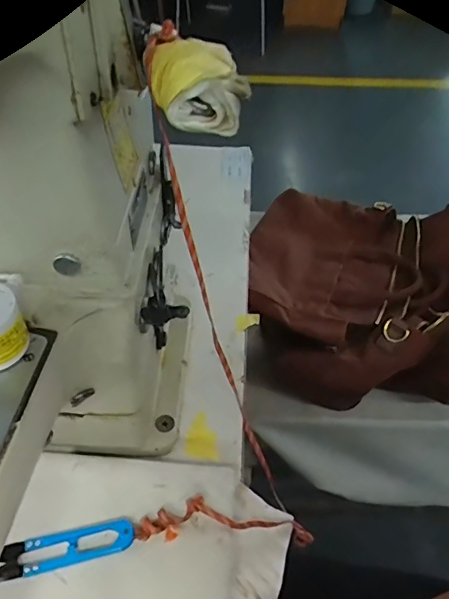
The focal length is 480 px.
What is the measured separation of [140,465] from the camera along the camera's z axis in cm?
35.0

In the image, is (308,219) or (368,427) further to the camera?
(308,219)

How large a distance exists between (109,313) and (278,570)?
219 mm

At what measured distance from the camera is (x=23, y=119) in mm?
209

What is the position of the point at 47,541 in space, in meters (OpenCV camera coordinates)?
(-0.115, 0.157, 0.313)

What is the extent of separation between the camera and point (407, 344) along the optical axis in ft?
1.931

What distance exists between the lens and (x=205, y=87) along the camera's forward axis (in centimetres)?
19.6

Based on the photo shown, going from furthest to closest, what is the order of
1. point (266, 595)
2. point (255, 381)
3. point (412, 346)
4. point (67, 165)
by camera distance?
point (255, 381), point (412, 346), point (266, 595), point (67, 165)

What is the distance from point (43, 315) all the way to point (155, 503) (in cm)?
15.3

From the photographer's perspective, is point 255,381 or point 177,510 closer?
point 177,510

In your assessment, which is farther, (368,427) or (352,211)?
(352,211)

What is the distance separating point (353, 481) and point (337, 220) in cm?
41.4

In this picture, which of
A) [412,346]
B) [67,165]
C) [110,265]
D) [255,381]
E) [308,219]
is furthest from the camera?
[308,219]

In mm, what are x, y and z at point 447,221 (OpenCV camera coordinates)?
(336, -117, 722)

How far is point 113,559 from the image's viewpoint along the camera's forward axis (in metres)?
0.304

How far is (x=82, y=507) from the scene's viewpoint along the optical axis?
0.327 metres

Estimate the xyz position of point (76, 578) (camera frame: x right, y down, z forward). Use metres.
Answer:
(-0.092, 0.173, 0.300)

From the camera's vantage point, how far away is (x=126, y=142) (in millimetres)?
291

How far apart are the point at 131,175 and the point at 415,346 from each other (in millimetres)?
435

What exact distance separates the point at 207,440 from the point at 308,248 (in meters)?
0.449

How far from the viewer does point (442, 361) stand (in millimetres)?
594

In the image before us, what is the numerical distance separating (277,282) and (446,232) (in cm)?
28.1

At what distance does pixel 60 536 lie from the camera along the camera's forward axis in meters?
0.315
